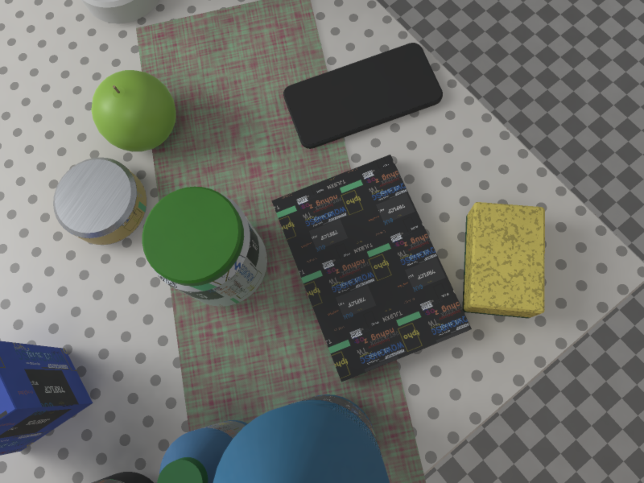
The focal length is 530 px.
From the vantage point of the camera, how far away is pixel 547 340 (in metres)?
0.49

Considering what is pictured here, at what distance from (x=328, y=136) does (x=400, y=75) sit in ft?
0.34

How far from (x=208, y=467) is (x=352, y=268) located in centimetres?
22.0

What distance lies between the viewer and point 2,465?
0.50m

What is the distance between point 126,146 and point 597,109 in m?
1.19

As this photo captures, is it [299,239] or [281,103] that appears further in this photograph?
[281,103]

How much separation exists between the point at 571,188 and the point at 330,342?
99.0cm

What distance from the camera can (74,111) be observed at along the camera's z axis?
590mm

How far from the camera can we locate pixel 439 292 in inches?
19.46

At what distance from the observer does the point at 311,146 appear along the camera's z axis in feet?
1.81

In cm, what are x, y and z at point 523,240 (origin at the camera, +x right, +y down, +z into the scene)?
(18.2, -0.1, 47.9)

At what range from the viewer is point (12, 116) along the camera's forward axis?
1.949 feet

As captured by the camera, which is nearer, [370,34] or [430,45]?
[370,34]

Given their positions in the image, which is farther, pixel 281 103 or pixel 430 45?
pixel 430 45

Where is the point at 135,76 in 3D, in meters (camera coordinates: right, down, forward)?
(-0.180, -0.159, 0.514)

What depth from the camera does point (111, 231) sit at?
51.7 centimetres

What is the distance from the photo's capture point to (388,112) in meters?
0.55
